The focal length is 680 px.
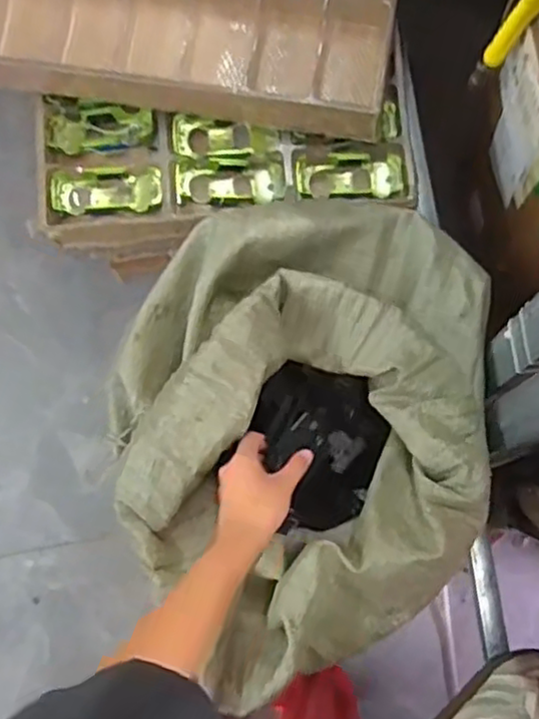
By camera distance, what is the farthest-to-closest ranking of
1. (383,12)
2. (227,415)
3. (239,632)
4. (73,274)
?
(73,274) → (383,12) → (239,632) → (227,415)

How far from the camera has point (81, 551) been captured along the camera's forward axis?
1.03 metres

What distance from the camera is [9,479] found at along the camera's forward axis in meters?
1.08

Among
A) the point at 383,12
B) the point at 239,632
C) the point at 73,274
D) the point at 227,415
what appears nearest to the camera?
the point at 227,415

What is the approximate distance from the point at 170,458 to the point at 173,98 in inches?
19.02

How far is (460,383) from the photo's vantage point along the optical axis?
649 millimetres

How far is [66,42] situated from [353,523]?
0.69 m

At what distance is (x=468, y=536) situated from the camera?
2.056 ft

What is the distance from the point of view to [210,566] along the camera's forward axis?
1.654 ft

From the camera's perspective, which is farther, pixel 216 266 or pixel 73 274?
pixel 73 274

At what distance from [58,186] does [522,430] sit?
63.1 cm

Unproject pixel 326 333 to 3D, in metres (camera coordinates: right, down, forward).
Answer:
(0.057, -0.024, 0.665)

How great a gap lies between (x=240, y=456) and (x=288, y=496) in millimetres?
54

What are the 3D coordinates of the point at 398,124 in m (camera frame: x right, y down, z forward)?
(0.166, -0.296, 0.879)

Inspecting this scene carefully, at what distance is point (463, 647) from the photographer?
3.223ft

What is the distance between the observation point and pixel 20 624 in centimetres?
105.1

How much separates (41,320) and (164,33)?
48.4 cm

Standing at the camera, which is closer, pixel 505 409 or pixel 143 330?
pixel 505 409

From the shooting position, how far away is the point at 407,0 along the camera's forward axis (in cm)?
114.4

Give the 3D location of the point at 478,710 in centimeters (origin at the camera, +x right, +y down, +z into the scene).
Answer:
(23.0, 38.7, 71.5)

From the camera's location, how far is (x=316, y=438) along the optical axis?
65.0 centimetres

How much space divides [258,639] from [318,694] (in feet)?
0.96

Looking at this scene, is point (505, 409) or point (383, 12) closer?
point (505, 409)
